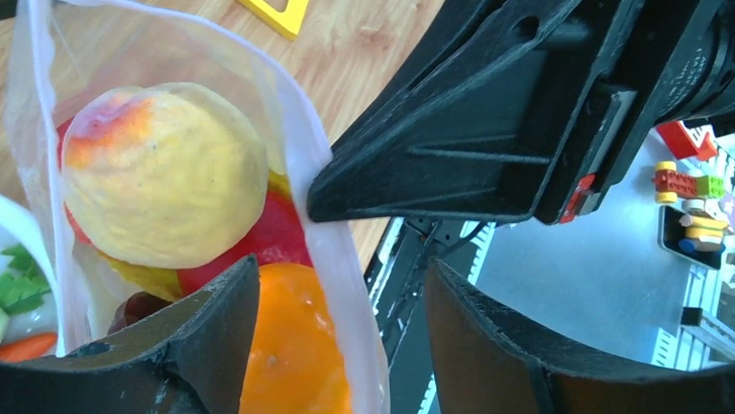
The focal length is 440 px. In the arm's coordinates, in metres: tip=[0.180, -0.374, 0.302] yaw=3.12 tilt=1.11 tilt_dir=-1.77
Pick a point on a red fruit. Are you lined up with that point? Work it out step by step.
Red fruit: pixel (274, 240)
Going straight down, the gripper lands at: (341, 265)
Offset right in the image: about -0.016 m
Offset up in the image: about 0.011 m
Image right, in the arm's axes = (cos(yaw), sin(yaw)) = (cos(3.12), sin(3.12)) = (-1.000, 0.022)
Image up, in the arm's axes = (-sin(yaw), cos(yaw)) = (-0.022, -1.000)
Move = offset right * image right + offset up * image up = -0.016 * (-1.000, 0.022) + 0.011 * (-0.022, -1.000) = (0.016, -0.011) m
New position = tip + move = (0.180, -0.374) + (0.016, -0.011) = (0.196, -0.385) m
Distance to move = sqrt(0.016^2 + (-0.011)^2) = 0.019 m
Lined up (within 0.02 m)? 0.019 < 0.02, so yes
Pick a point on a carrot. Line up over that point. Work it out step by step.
Carrot: pixel (27, 348)
Going straight down, the gripper lands at: (341, 265)
Offset right in the image: about -0.154 m
Offset up in the image: about -0.054 m
Image right, in the arm's axes = (cos(yaw), sin(yaw)) = (cos(3.12), sin(3.12)) = (-1.000, 0.022)
Image up, in the arm's axes = (-sin(yaw), cos(yaw)) = (-0.022, -1.000)
Move = offset right * image right + offset up * image up = -0.154 * (-1.000, 0.022) + (-0.054) * (-0.022, -1.000) = (0.155, 0.051) m
New position = tip + move = (0.180, -0.374) + (0.155, 0.051) = (0.335, -0.323) m
Distance to move = sqrt(0.155^2 + 0.051^2) = 0.163 m
Lined up before the move (within 0.02 m)? 0.163 >= 0.02, so no
